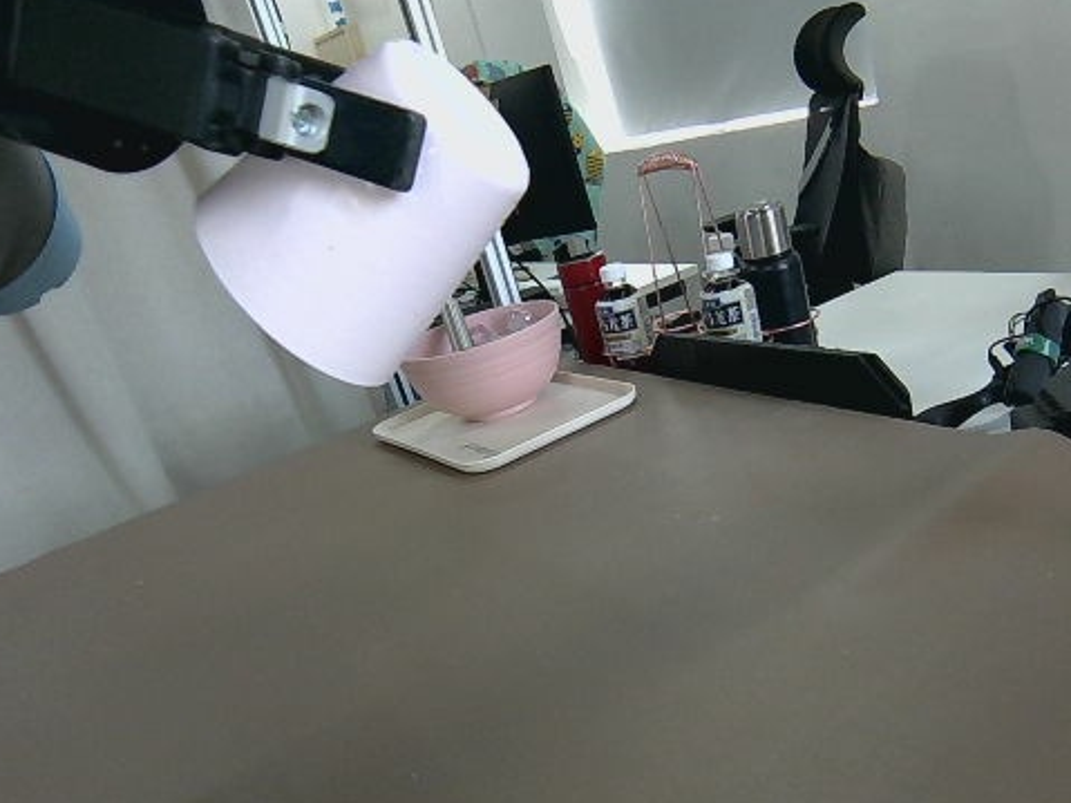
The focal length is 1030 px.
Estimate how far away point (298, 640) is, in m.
0.790
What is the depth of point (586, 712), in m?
0.601
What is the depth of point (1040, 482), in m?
0.708
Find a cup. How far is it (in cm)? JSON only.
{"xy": [338, 262], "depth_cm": 34.0}
